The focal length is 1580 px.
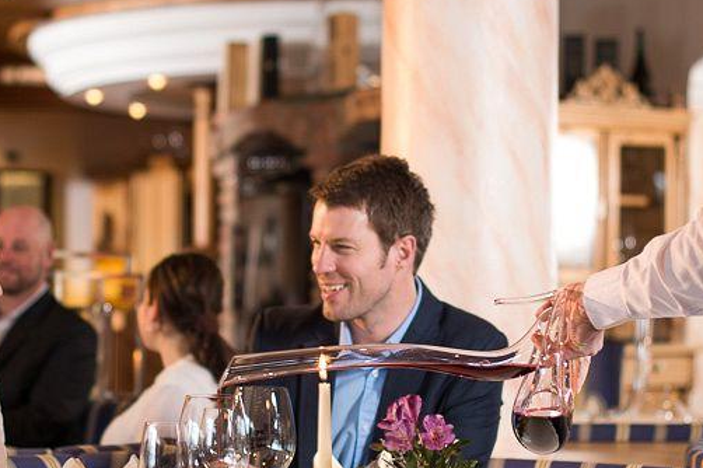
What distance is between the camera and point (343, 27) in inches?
408

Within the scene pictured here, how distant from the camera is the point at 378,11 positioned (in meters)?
10.8

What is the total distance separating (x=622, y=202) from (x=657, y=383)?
1.01m

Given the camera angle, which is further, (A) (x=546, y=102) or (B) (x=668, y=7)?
(B) (x=668, y=7)

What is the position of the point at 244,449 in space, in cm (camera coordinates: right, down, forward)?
(-16, 33, 239)

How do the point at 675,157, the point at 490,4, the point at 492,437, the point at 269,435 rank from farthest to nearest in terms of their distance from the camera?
1. the point at 675,157
2. the point at 490,4
3. the point at 492,437
4. the point at 269,435

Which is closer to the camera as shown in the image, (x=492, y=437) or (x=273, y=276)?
(x=492, y=437)

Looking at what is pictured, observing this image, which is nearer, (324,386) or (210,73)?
(324,386)

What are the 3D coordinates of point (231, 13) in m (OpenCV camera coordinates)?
(-0.86, -1.58, 11.30)

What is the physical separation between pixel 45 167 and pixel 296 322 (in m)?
14.2

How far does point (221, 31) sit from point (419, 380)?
8.43 meters

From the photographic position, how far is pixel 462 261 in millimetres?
4703

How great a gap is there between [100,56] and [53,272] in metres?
5.07

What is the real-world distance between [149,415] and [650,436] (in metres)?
1.51

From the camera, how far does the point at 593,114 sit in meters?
8.66

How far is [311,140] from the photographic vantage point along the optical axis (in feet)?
33.9

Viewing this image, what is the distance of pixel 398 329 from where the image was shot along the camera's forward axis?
3.44m

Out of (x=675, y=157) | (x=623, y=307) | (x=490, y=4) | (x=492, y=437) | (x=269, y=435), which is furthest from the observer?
(x=675, y=157)

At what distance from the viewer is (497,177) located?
186 inches

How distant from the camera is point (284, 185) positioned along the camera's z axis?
1062 centimetres

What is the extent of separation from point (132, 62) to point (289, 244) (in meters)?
2.31

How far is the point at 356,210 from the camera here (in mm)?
3369

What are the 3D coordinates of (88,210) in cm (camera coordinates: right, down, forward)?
(-300, -26, 1798)
